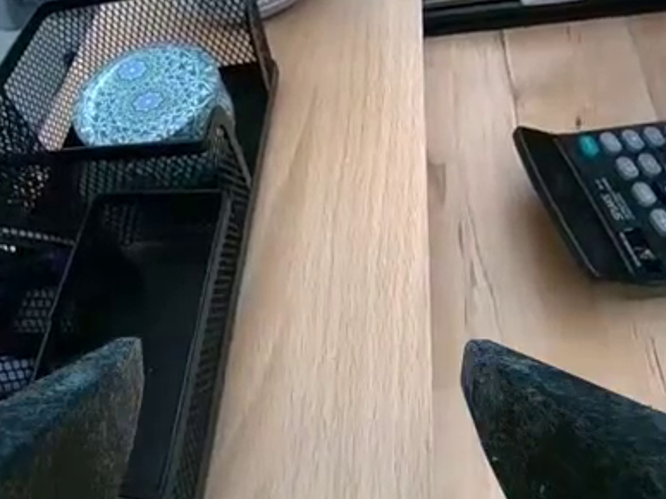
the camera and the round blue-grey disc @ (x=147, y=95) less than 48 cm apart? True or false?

True.

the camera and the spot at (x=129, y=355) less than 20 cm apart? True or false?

True.

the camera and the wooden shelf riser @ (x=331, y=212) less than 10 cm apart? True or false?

False.

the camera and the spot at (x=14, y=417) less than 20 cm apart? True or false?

True.

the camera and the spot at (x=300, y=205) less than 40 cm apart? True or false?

True.

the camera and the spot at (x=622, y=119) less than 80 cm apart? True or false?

True.

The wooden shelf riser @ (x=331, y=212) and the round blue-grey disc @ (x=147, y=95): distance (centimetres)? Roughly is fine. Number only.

9

